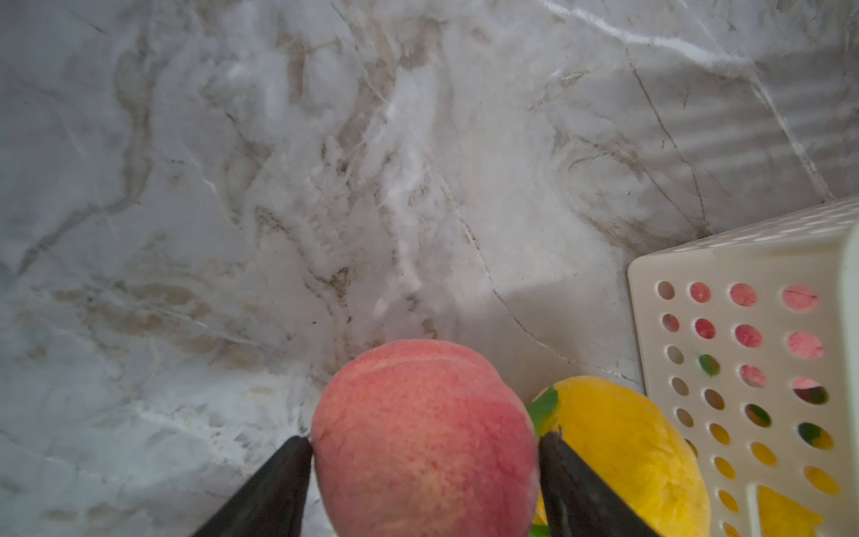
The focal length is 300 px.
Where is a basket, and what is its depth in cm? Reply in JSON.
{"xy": [747, 299], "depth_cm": 10.5}
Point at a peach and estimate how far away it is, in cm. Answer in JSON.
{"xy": [422, 433], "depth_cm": 7.3}
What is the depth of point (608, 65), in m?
0.153
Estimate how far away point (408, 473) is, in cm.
7.0
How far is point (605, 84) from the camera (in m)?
0.153
